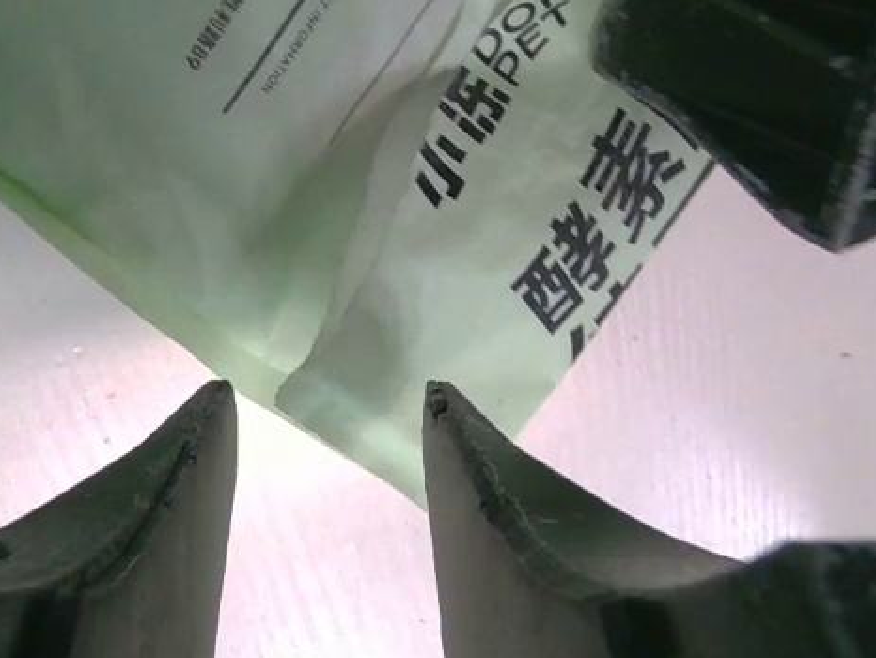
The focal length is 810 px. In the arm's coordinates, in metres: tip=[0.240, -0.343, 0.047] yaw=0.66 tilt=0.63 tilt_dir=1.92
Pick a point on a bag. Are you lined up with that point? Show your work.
Bag: at (312, 140)
Where the gripper would land if lowered vertically: (301, 350)
Offset right in the image: about 0.002 m
Offset up in the image: about 0.045 m
Image right, in the arm's axes = (cos(yaw), sin(yaw)) = (cos(0.66), sin(0.66)) = (0.790, 0.613)
Image up, in the arm's axes = (-sin(yaw), cos(yaw)) = (-0.613, 0.790)
Move = offset right * image right + offset up * image up = 0.002 * (0.790, 0.613) + 0.045 * (-0.613, 0.790) = (-0.026, 0.037) m
New position = tip + move = (0.240, -0.343) + (-0.026, 0.037) = (0.214, -0.306) m
Length of the move = sqrt((-0.026)^2 + 0.037^2) = 0.045 m
Lined up (within 0.02 m)? 0.045 >= 0.02, so no
